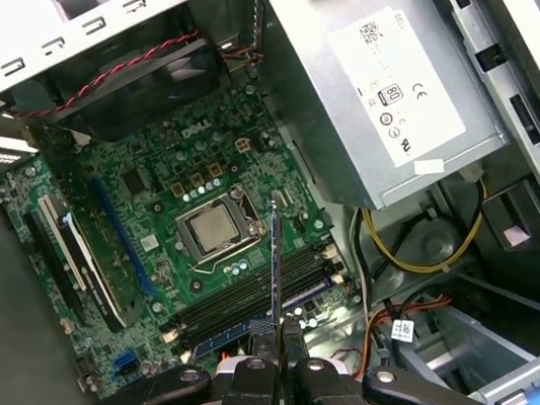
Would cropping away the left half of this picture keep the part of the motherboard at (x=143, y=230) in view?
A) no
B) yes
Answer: A
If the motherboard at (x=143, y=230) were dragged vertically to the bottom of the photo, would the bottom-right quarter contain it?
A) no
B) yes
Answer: A
